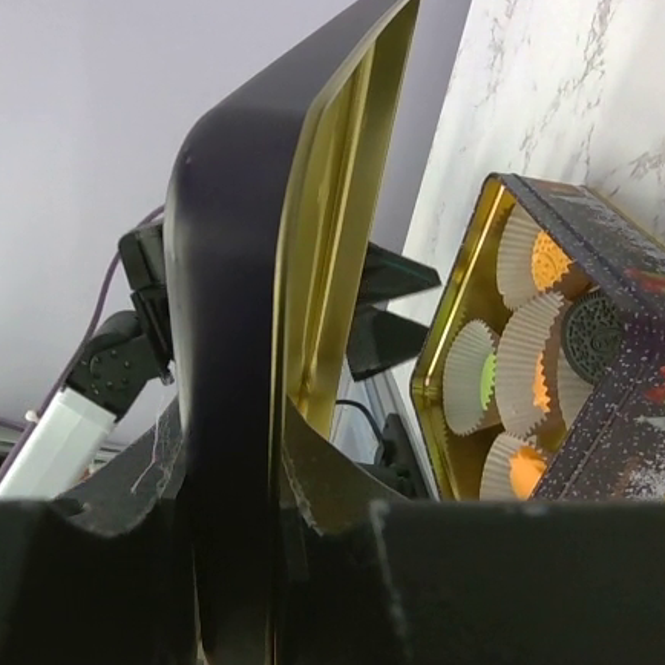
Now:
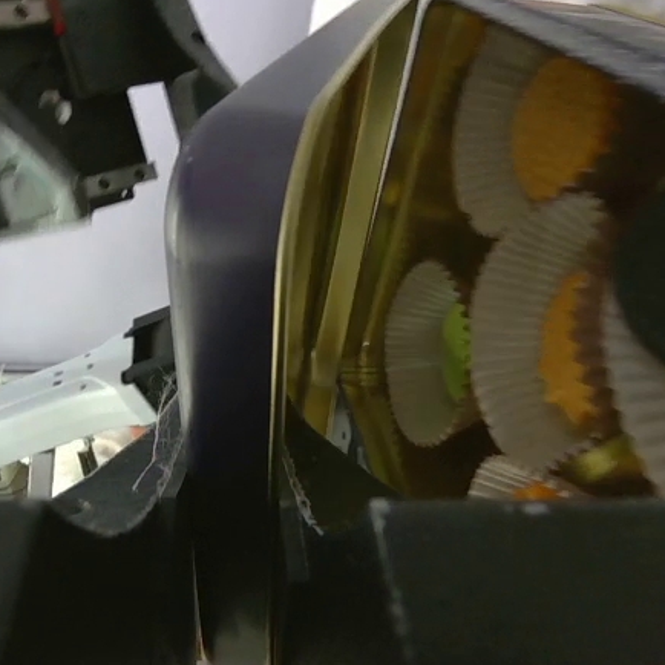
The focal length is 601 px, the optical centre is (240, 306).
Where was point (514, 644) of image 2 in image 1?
on the gripper
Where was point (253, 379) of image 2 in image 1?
on the gripper
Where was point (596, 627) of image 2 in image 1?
on the gripper
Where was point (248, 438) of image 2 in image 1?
on the gripper
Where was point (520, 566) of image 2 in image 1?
on the gripper
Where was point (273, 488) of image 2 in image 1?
on the gripper
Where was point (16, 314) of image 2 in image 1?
hidden
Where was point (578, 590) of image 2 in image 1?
on the gripper
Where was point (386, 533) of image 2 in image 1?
on the gripper
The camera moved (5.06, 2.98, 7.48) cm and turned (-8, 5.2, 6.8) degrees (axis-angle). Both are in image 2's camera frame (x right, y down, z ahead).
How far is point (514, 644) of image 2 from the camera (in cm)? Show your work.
Same point in image 1: it moves with the camera, so can't triangulate
Depth ≈ 2.9 cm
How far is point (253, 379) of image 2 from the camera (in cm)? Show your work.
Same point in image 1: it moves with the camera, so can't triangulate
Depth ≈ 7.3 cm
